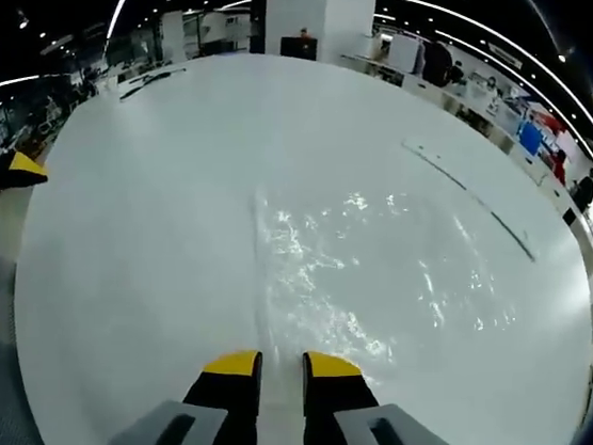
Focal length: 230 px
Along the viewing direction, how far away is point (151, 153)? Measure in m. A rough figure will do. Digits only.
0.25
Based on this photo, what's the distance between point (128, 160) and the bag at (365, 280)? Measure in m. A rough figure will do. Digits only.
0.32
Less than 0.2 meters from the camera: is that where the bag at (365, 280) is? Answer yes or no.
Yes
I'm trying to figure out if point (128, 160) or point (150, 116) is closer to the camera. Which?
point (128, 160)
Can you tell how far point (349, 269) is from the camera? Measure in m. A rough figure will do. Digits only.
0.16
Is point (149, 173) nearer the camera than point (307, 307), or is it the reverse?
point (307, 307)
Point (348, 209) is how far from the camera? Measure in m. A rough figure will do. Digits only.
0.20
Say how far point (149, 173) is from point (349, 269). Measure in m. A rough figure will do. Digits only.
0.24
